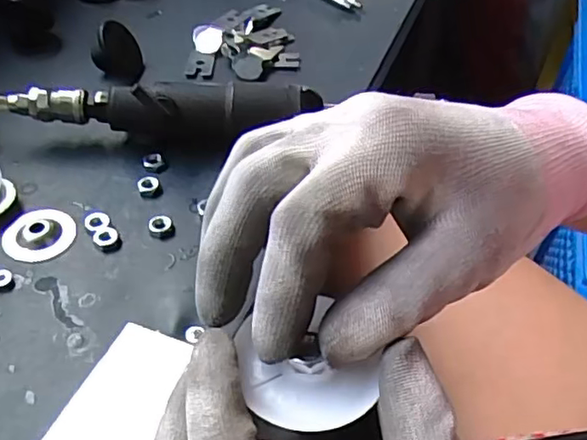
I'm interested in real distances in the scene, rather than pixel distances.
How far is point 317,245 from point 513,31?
90.4 cm

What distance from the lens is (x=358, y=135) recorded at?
0.18 meters

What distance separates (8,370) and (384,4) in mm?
466

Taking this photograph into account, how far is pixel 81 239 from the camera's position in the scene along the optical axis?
1.131ft

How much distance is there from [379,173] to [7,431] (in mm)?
204

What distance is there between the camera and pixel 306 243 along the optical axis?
174 millimetres

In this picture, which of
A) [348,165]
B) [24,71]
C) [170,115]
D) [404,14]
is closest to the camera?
[348,165]

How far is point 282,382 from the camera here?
19.1 centimetres

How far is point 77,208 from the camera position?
36.3cm

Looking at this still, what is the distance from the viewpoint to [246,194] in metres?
0.19

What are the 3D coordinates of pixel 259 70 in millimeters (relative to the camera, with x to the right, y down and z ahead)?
(-27, -119, 473)

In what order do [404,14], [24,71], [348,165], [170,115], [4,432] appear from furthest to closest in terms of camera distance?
[404,14], [24,71], [170,115], [4,432], [348,165]

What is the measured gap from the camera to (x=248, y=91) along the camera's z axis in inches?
15.53

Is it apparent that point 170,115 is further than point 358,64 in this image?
No

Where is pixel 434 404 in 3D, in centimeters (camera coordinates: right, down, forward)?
(4.3, 5.6, 18.1)

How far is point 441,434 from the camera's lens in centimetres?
17.9

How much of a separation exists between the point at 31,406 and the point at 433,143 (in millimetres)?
215

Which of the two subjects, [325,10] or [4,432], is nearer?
[4,432]

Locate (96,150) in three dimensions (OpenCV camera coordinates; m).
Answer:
(-0.135, -0.047, 0.407)

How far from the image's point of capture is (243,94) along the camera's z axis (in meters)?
0.39

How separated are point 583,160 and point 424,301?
0.08m

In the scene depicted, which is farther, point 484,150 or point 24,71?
point 24,71

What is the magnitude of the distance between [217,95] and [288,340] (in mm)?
246
